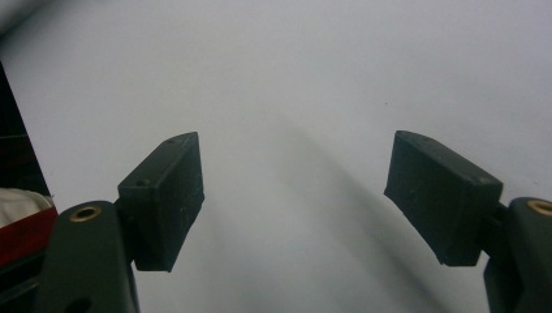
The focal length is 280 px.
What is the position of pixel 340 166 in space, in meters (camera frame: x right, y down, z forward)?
(0.032, 0.004, 0.139)

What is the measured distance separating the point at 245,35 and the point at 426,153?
0.539ft

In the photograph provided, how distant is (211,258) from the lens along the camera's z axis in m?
0.14

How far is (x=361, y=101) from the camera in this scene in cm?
15.2

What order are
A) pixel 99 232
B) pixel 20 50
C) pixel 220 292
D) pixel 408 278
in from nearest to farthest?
pixel 99 232
pixel 408 278
pixel 220 292
pixel 20 50

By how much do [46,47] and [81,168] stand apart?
0.18 metres

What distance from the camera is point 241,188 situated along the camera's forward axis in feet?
0.50

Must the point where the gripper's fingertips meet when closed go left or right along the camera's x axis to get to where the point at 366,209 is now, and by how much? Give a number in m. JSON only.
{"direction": "right", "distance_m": 0.032}

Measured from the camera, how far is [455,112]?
134 mm

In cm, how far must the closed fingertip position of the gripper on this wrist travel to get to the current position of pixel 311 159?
3.5

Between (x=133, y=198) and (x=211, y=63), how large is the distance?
156 millimetres

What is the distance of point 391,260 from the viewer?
0.12 metres

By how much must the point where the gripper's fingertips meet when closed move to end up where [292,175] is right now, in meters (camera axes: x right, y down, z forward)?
(0.000, 0.001, 0.033)

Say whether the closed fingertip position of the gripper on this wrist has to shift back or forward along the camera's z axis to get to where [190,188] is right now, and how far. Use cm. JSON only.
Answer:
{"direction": "back", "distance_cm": 2.2}

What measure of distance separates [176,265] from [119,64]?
18.4 cm

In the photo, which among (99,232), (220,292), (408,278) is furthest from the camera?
(220,292)

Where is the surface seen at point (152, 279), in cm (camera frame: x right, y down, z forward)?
(-6.2, 6.3, 14.4)

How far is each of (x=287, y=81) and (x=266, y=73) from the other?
17 millimetres

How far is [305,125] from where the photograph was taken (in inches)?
6.14

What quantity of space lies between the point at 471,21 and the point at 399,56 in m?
0.04

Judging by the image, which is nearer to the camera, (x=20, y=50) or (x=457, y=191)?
(x=457, y=191)

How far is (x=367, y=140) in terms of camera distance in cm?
14.1

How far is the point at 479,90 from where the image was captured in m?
0.14

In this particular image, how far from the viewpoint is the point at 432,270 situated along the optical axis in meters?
0.11

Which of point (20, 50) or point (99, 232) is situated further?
point (20, 50)

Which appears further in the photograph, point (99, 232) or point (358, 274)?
point (358, 274)

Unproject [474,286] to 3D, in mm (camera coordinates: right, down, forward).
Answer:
(70, 45, 99)
